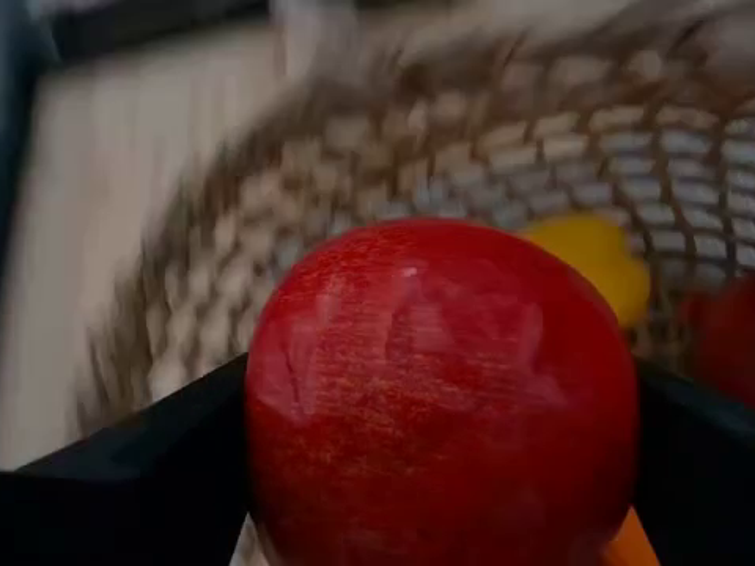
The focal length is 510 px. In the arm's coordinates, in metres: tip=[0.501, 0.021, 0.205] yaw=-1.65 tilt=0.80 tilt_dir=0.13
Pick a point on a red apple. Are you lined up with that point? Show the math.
Red apple: at (439, 392)
Spot straight below the gripper: (442, 376)
Offset right in the picture ≈ 0.003 m
Offset up in the picture ≈ -0.010 m
Picture right, in the arm's axes = (cos(yaw), sin(yaw)) = (cos(-1.65), sin(-1.65)) = (-0.079, -0.997)
Picture up, in the arm's axes = (-sin(yaw), cos(yaw)) = (0.997, -0.079)
Move = offset right × picture right + offset up × picture up = 0.003 × (-0.079, -0.997) + (-0.010) × (0.997, -0.079) = (-0.010, -0.002) m
New position = tip + move = (0.501, 0.021) + (-0.010, -0.002) = (0.491, 0.019) m
Length of the move = √((-0.010)² + (-0.002)²) = 0.010 m
Lined up (within 0.02 m)? 0.010 < 0.02, so yes
